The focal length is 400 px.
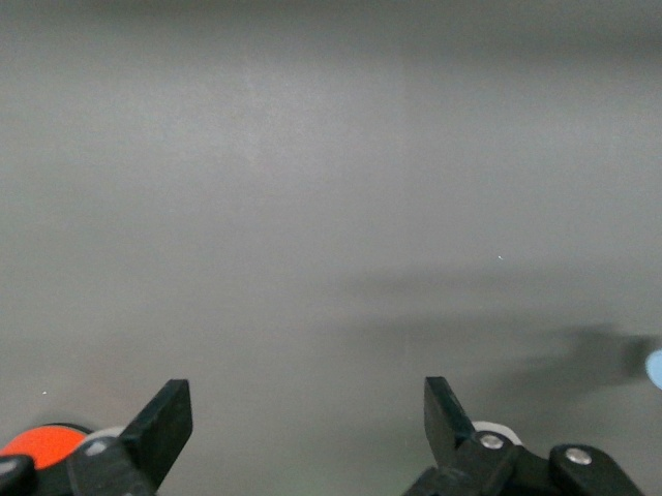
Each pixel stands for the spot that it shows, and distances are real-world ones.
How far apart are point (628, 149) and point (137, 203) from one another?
0.689 meters

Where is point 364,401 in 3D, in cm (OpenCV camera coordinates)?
(4.7, 23.0, 61.6)

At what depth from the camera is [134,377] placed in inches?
24.04

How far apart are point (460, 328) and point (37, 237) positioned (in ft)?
2.069

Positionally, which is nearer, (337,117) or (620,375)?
(337,117)

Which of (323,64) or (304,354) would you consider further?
(304,354)

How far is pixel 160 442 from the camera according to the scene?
12.6 cm

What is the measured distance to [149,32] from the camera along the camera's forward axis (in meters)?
0.524

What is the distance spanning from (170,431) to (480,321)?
53.5 cm

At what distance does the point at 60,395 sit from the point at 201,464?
9.57 inches

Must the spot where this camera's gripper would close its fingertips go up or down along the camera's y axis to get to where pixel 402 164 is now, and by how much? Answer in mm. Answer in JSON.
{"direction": "up", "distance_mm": 183}

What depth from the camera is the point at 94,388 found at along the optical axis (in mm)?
613

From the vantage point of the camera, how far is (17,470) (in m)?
0.096

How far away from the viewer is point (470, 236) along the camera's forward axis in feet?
1.872

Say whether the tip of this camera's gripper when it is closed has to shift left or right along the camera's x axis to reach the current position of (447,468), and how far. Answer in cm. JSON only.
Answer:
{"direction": "right", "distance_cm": 3.6}

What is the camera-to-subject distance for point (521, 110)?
54.0 cm

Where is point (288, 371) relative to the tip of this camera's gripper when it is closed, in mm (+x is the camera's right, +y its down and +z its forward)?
(-60, 119, 444)

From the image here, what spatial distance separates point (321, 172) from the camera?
55.6 cm

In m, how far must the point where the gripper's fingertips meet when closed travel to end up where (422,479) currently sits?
0.086

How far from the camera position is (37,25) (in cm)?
52.4

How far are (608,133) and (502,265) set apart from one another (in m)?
0.228

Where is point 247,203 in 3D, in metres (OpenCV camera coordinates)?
(-0.121, -0.070, 0.564)

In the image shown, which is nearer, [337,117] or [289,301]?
[337,117]

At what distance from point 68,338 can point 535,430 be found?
0.731 meters

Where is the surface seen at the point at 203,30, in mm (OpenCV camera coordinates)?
(-172, -293, 524)
